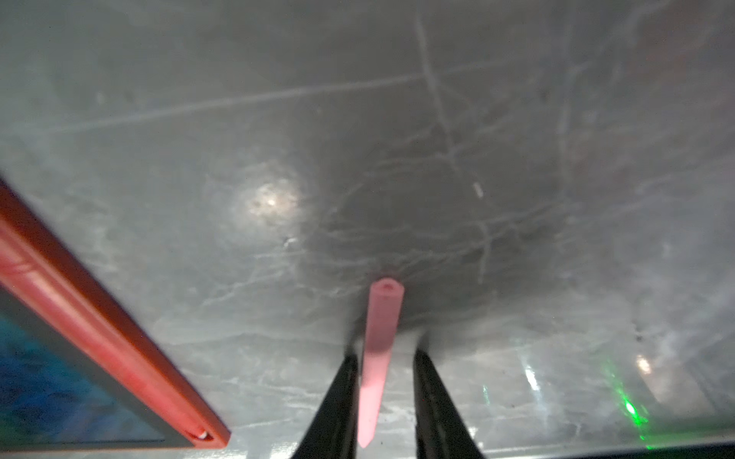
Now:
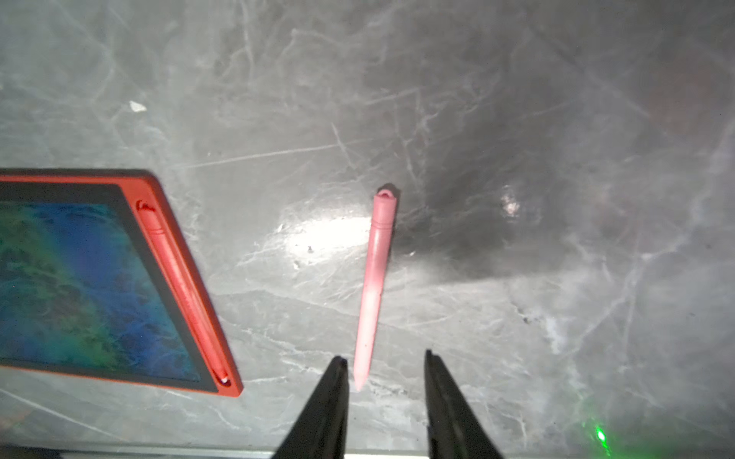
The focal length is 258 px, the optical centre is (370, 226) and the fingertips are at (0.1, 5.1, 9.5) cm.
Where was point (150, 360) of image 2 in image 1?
[77, 428]
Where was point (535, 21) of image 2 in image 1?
out of view
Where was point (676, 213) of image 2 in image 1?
out of view
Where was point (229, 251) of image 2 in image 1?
[185, 284]
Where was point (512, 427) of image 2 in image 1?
[566, 430]
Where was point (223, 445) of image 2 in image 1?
out of view
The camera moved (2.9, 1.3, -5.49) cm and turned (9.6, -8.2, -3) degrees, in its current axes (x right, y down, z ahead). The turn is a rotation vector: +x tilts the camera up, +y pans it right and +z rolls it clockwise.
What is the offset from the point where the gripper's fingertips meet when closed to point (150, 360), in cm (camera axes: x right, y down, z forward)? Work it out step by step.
Match in image 1: (77, 428)
Lens distortion: small
With the camera's turn undone = (77, 428) rotated by (-9.6, 8.2, 3) degrees = (107, 454)
Disparity in y = 454 - 360 = 94 px
Pixels from centre = 454 - 226 = 228 px
Depth = (focal length × move down - pixels from centre × move ahead) / disparity = (258 × 1.3 - 228 × (-5.49)) / 94 = (335.4 - (-1251.72)) / 94 = 1587.12 / 94 = 16.9 cm
Right of the camera ≈ -14.5 cm
Down from the camera ≈ 8.2 cm
Offset = (right, down, depth) - fingertips = (-14.5, 8.2, 16.9) - (0.1, 5.1, 9.5) = (-14.6, 3.1, 7.4) cm
Between the fingers? no
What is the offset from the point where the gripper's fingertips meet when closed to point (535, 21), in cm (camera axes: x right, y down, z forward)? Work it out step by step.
Match in image 1: out of view, so can't triangulate
Depth by eye ≈ 7.6 cm
Right of the camera ≈ 4.9 cm
Down from the camera ≈ -5.7 cm
Offset = (right, down, depth) - fingertips = (4.9, -5.7, 7.6) - (0.1, 5.1, 9.5) = (4.8, -10.8, -1.9) cm
Between the fingers? no
